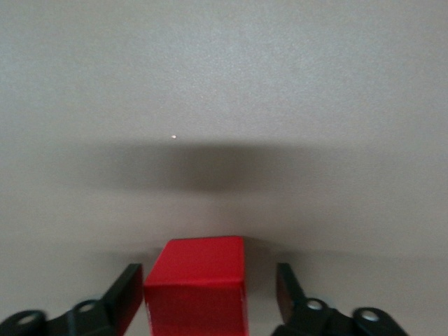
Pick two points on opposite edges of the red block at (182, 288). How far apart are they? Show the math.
Real size ≈ 4.9 cm
Opposite edges: (144, 290), (245, 285)
Apparent size = sqrt((245 - 144)^2 + (290 - 285)^2) = 101 px
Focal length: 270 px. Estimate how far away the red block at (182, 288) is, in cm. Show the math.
Distance = focal length * real size / apparent size = 270 * 4.9 / 101 = 13.1 cm
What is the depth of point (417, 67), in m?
0.151
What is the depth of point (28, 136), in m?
0.163
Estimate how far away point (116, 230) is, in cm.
17.4
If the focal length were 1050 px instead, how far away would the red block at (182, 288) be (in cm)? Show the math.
Distance = focal length * real size / apparent size = 1050 * 4.9 / 101 = 50.9 cm
